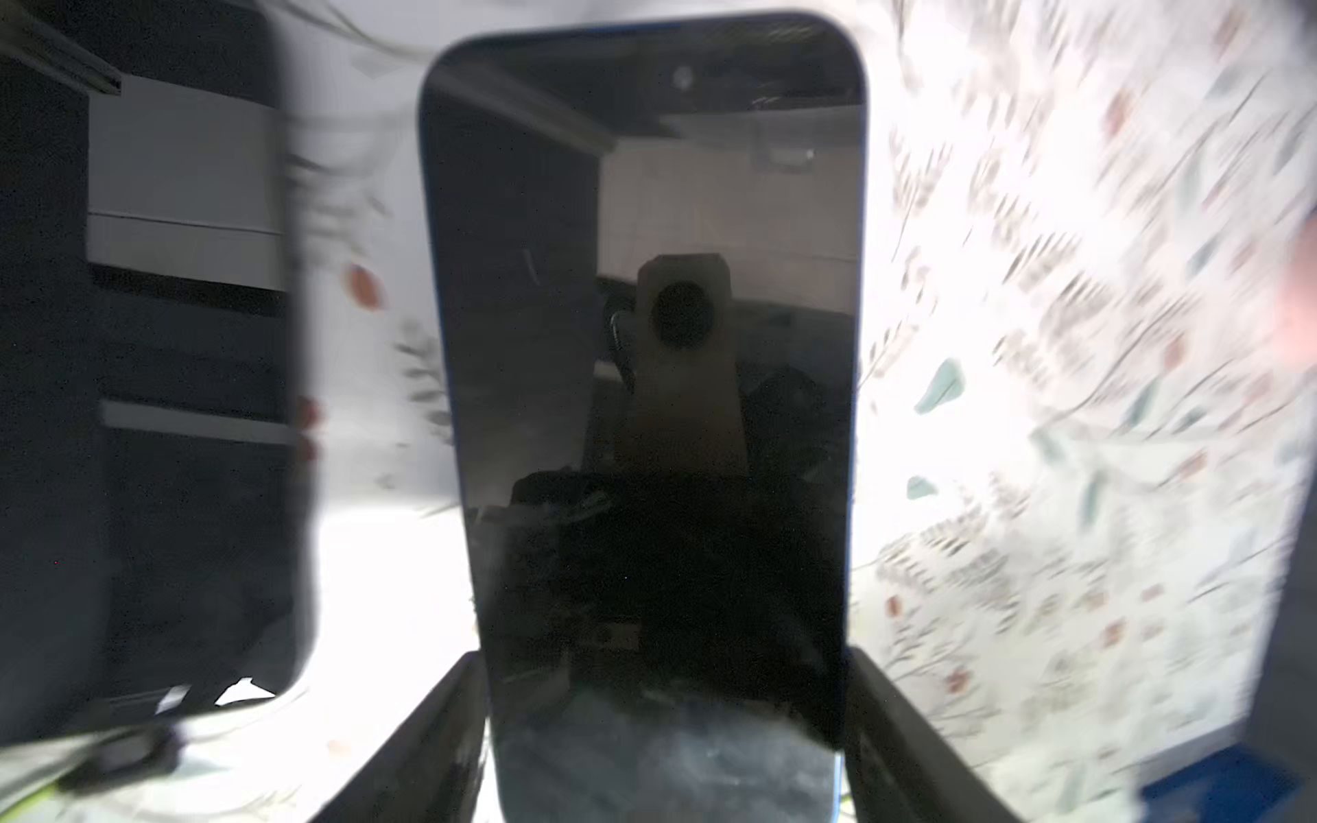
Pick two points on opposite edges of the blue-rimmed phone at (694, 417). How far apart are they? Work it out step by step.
True span ≈ 6.4 cm
Edge pixels: (453, 417), (851, 417)
Span in pixels = 851 - 453 = 398 px
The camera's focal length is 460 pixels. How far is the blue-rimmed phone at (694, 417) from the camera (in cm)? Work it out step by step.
Distance = focal length · true span / span in pixels = 460 · 6.4 / 398 = 7.4 cm
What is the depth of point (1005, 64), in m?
0.173
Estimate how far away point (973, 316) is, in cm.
18.5
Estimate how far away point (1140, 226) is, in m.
0.216
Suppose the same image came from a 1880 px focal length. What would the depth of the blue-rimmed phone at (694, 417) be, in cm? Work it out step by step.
Distance = focal length · true span / span in pixels = 1880 · 6.4 / 398 = 30.2 cm
